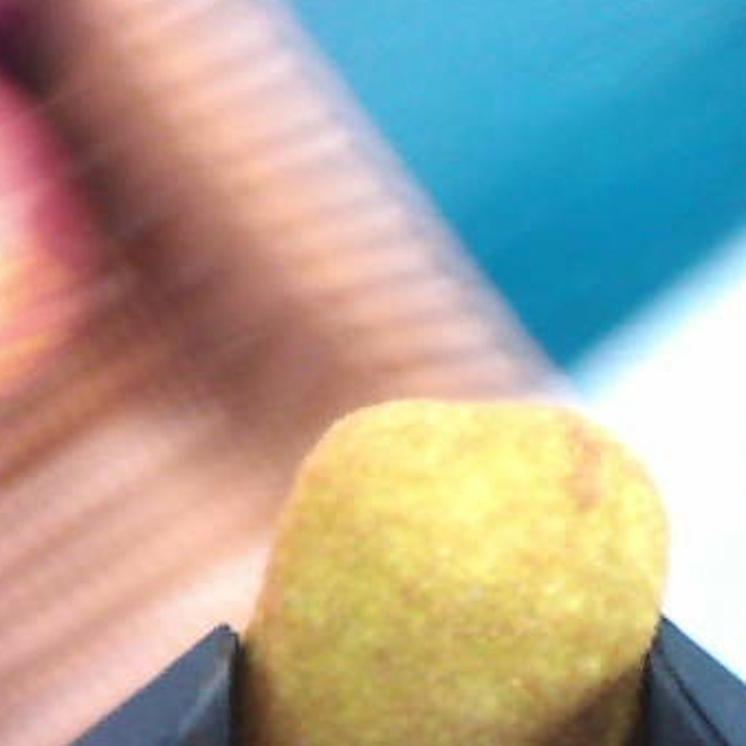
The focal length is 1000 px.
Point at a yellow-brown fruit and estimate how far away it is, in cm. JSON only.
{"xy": [447, 659], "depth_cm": 10.1}
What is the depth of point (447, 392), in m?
0.22
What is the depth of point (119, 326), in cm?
26.1
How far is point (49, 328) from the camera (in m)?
0.23
